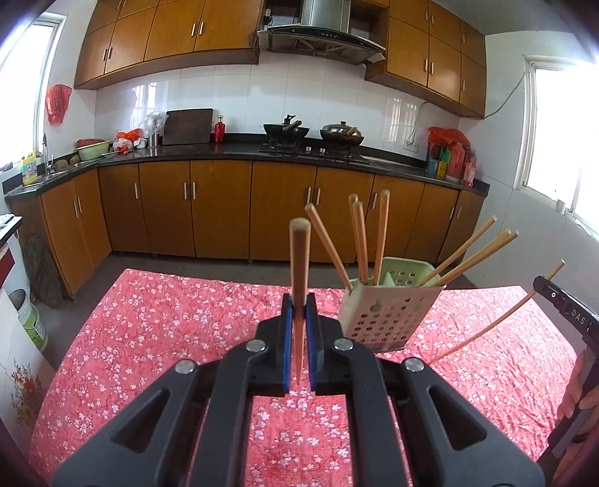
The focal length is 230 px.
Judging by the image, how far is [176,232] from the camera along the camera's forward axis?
1.391m

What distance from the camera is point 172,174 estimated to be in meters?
1.204

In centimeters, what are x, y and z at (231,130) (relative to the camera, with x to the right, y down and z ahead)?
(-53.5, -90.9, 162.3)

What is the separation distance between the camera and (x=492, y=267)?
1445 mm

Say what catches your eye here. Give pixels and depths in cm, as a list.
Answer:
- tablecloth (149, 330): 30.0 cm
- holder (389, 318): 29.0 cm

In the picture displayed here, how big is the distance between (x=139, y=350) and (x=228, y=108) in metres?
1.804

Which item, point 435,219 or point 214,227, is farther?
point 435,219

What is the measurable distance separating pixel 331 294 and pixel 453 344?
0.276 metres

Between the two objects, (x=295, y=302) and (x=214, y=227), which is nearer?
(x=295, y=302)

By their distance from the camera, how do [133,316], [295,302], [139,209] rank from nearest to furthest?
[295,302] < [133,316] < [139,209]

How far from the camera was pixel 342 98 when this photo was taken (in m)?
1.590

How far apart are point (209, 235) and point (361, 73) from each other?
1.764 m

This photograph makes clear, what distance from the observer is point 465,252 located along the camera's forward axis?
176.6 centimetres

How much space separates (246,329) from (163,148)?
5.308 feet

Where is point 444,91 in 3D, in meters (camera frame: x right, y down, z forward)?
(1.163, -1.225, 1.254)

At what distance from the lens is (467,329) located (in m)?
0.375

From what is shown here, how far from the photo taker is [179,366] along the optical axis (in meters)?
0.062

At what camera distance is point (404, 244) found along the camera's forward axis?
1636 mm
